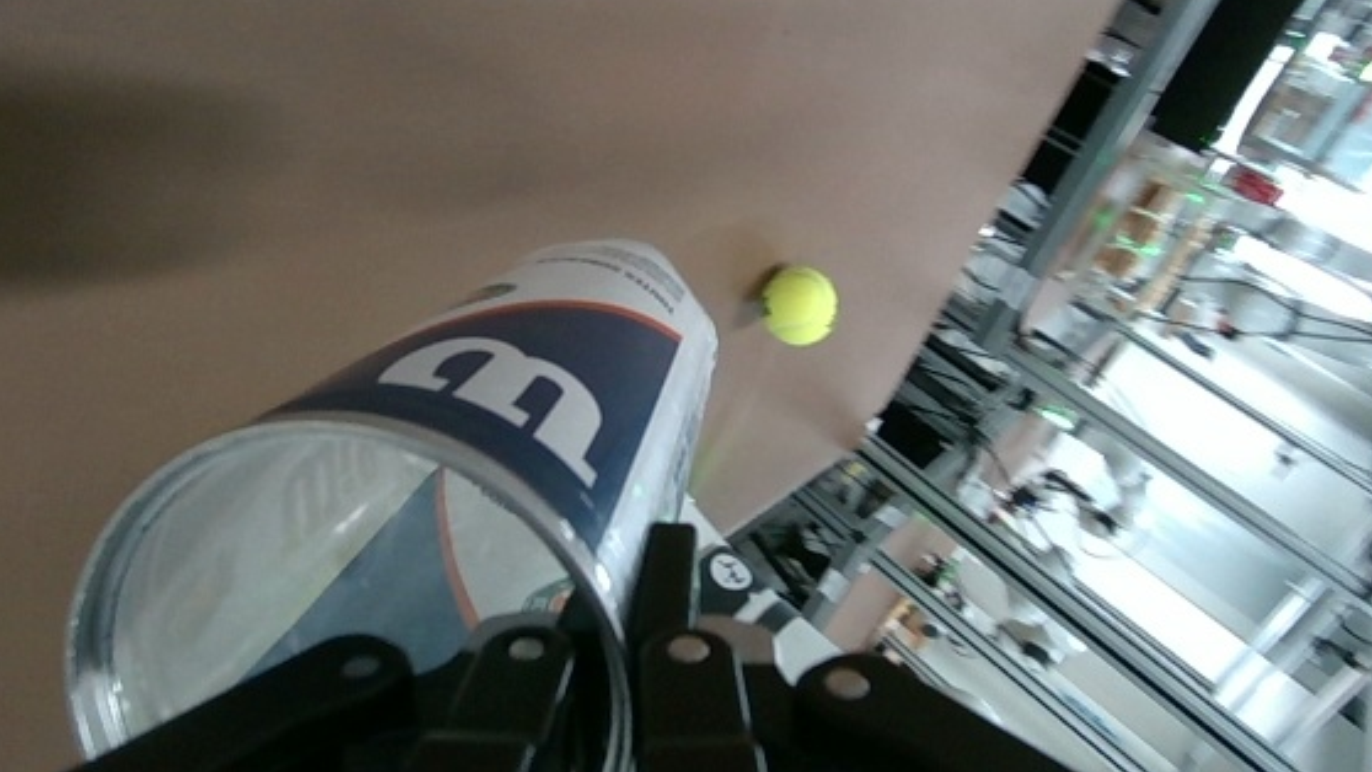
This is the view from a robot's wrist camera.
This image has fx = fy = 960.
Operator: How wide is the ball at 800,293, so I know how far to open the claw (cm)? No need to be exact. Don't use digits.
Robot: Six centimetres
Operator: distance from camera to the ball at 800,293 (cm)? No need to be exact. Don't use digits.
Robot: Eighty-one centimetres
